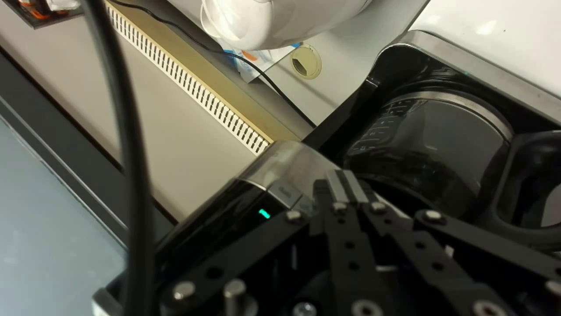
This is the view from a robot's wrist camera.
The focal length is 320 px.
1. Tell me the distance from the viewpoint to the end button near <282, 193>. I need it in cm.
Around 17.3 centimetres.
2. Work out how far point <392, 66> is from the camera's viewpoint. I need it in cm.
Roughly 31.9 centimetres from the viewpoint.
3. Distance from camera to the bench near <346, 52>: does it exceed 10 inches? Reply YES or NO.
YES
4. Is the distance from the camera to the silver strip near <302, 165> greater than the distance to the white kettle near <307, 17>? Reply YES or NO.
NO
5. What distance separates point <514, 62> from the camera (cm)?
Depth: 35.1 centimetres.
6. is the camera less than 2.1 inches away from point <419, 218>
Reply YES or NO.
NO
